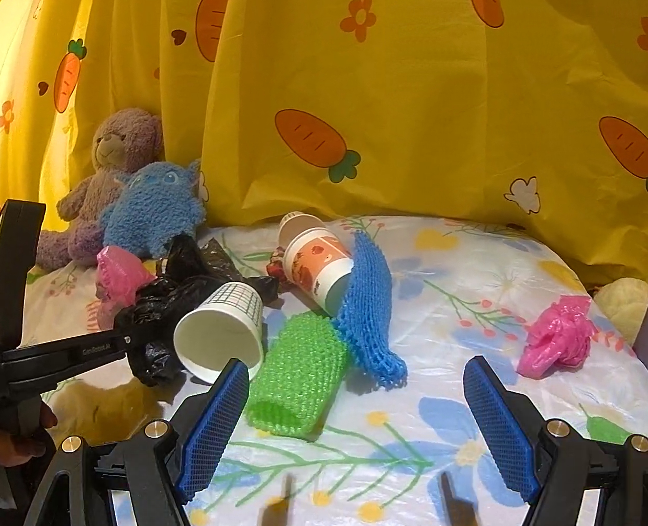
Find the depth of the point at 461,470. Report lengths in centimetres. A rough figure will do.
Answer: 15cm.
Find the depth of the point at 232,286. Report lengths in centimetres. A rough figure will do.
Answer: 27cm.
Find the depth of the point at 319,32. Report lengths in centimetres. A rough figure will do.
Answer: 43cm.
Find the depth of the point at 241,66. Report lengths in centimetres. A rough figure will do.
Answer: 39cm.
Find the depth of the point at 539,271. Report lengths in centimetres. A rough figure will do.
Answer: 33cm.
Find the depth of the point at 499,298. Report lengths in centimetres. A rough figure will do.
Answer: 31cm.
